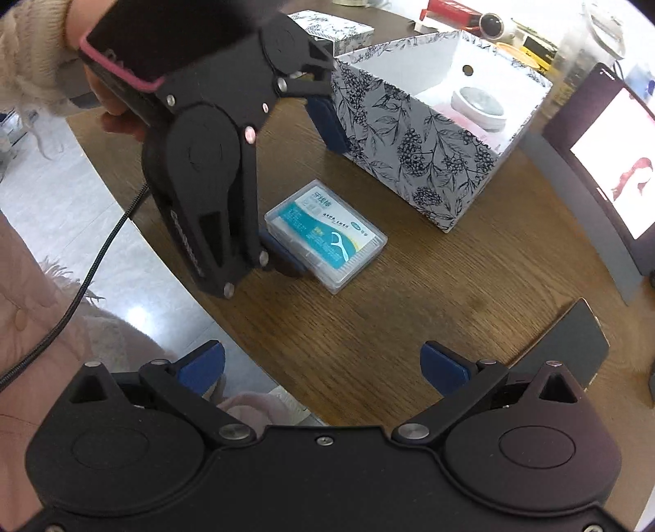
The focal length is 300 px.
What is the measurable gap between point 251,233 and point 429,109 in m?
0.151

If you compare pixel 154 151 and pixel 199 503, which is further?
pixel 154 151

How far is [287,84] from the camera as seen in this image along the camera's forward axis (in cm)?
14.1

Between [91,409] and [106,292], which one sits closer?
[91,409]

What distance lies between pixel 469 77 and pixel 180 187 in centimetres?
45.2

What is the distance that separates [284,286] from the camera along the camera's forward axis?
0.751ft

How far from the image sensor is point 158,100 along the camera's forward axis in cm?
8.3

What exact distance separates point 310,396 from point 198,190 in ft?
0.497

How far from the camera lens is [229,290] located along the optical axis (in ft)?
0.435

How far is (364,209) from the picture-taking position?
264mm

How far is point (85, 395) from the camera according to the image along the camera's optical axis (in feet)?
0.202

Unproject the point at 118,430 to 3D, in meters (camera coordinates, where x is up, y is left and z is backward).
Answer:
(-0.034, 0.043, -0.046)

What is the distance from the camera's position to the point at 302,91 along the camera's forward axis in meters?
0.154

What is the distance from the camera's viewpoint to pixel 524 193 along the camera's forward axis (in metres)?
0.295

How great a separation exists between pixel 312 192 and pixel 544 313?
241mm

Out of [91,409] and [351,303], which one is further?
[351,303]

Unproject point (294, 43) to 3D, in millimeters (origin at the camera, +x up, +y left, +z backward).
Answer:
(127, 16, -138)

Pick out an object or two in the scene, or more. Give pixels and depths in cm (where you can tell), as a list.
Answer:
- clear floss-pick box (327, 235)
- lit tablet (614, 163)
- round white tin (477, 107): 31.7 cm
- dark phone (573, 343): 20.5 cm
- open patterned box (430, 135): 19.9 cm
